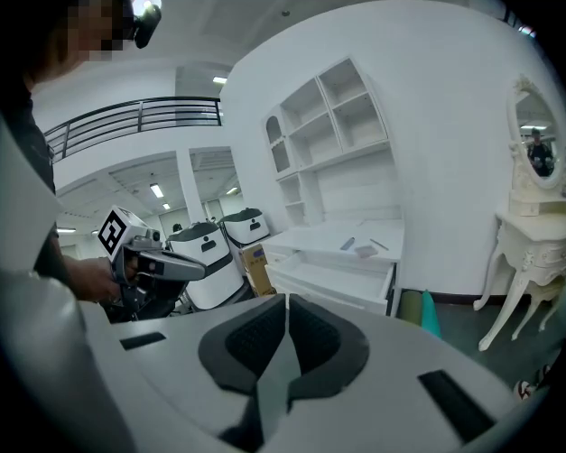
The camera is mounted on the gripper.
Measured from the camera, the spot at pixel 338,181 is 109.7 cm away.
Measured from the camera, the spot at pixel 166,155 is 173.0 cm away.
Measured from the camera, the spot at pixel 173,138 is 167.6 cm away.
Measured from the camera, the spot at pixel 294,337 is 8.9 cm away.
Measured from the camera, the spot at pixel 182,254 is 112.9 cm away.
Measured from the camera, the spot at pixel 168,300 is 18.4 cm away.
